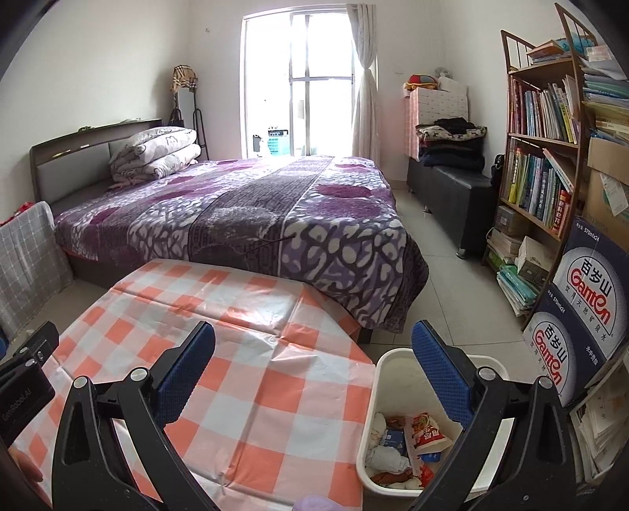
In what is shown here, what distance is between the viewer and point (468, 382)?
62 mm

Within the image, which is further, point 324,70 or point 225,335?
point 324,70

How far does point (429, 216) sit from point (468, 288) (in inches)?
35.42

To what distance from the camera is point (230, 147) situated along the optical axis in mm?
2442

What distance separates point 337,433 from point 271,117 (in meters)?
2.87

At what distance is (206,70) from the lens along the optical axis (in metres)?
1.99

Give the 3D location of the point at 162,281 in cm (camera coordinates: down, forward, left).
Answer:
(5.7, 48.1, 35.3)

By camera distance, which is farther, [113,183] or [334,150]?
[334,150]

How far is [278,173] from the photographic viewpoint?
3.656 feet

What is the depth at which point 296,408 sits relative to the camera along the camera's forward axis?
0.26m

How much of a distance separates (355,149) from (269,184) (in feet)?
5.38

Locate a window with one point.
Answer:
(299,78)

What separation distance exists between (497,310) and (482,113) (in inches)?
57.69

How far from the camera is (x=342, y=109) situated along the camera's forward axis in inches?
86.53

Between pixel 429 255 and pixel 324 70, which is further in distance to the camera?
pixel 324 70

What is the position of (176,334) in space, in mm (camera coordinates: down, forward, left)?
(134, 354, 239)

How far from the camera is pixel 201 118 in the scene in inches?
90.13

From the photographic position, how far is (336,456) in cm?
19.9

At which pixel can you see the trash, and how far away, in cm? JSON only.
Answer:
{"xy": [409, 440], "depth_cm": 34.8}
